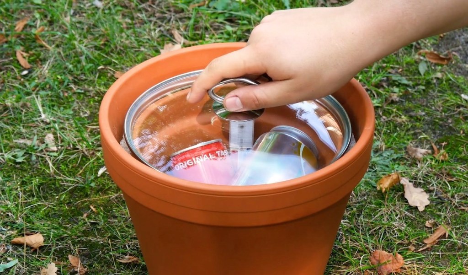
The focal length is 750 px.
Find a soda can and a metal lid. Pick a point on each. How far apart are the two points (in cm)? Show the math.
Soda can: at (279, 157), depth ≈ 74.0 cm
Metal lid: at (206, 123), depth ≈ 79.8 cm
Offset across the image ≈ 8.2 cm
Depth offset = 79.8 - 74.0 = 5.8 cm
Straight-line distance = sqrt(offset across the image^2 + depth offset^2) = sqrt(8.2^2 + 5.8^2) = 10.0 cm
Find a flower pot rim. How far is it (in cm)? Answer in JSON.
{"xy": [222, 188], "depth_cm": 65.1}
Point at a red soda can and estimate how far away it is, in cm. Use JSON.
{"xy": [203, 163], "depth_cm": 73.9}
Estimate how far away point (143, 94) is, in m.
0.806
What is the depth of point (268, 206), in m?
0.661
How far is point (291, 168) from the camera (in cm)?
72.9
